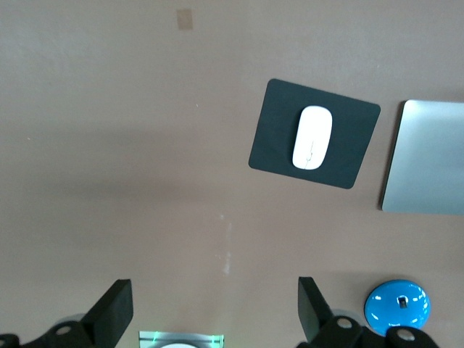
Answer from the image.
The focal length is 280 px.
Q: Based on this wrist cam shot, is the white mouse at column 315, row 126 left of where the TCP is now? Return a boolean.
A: False
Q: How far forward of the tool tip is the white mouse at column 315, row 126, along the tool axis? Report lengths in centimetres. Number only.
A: 33.2
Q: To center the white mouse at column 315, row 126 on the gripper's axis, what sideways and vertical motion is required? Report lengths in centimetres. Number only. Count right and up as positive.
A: [14.9, 12.1]
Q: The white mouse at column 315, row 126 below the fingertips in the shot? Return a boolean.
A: False
